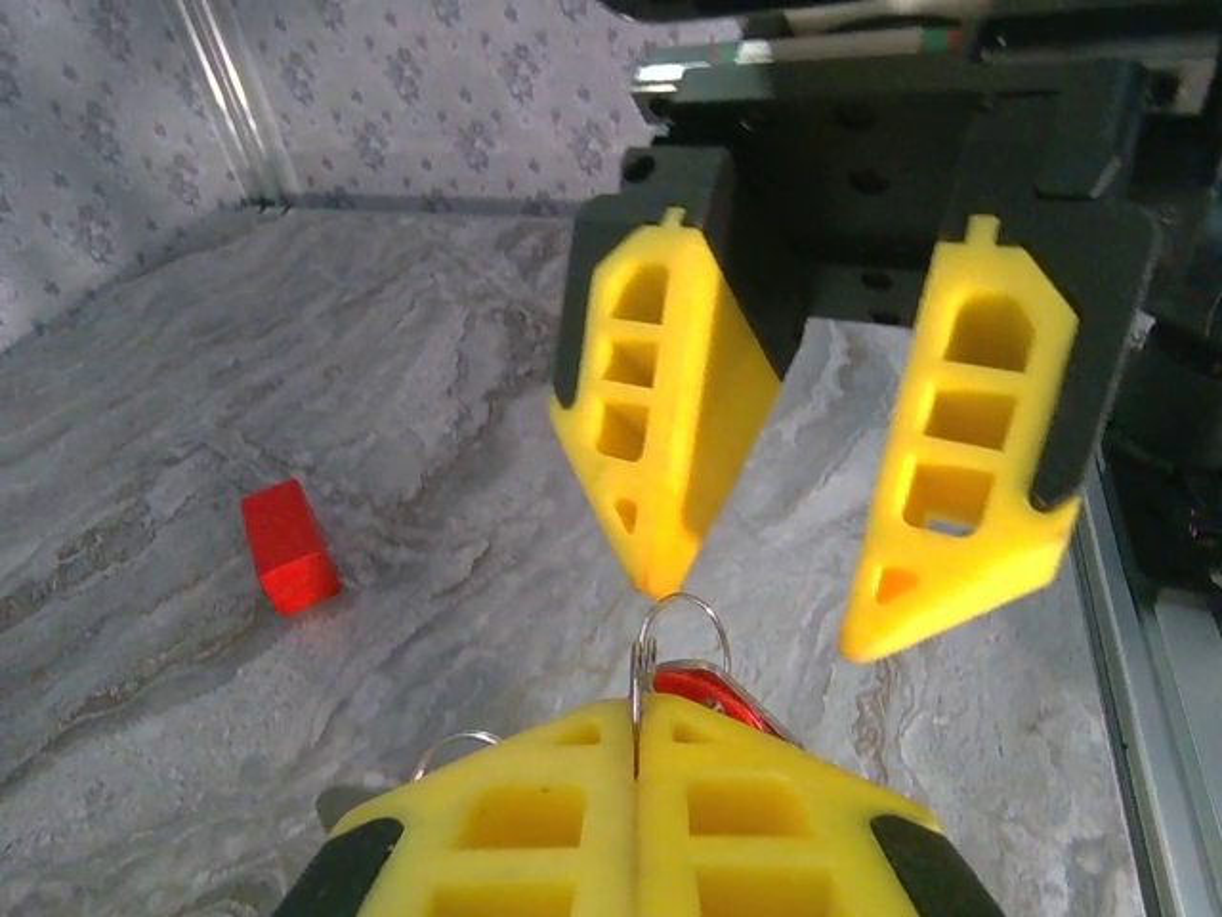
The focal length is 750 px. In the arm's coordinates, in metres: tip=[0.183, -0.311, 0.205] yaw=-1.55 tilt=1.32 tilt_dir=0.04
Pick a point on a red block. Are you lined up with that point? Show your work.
Red block: at (294, 568)
Going straight down, the gripper lands: below the picture
Error right in the picture: about -0.167 m
Error up in the picture: about 0.179 m
Picture right, in the arm's axes = (cos(yaw), sin(yaw)) = (cos(-1.55), sin(-1.55)) = (0.021, -1.000)
Picture up, in the arm's axes = (-sin(yaw), cos(yaw)) = (1.000, 0.021)
Move = error right * picture right + error up * picture up = -0.167 * (0.021, -1.000) + 0.179 * (1.000, 0.021) = (0.175, 0.171) m
Target = tip + move = (0.183, -0.311) + (0.175, 0.171) = (0.358, -0.140) m
Distance to move = sqrt(0.175^2 + 0.171^2) = 0.245 m
Lined up (within 0.02 m)? 0.245 >= 0.02, so no
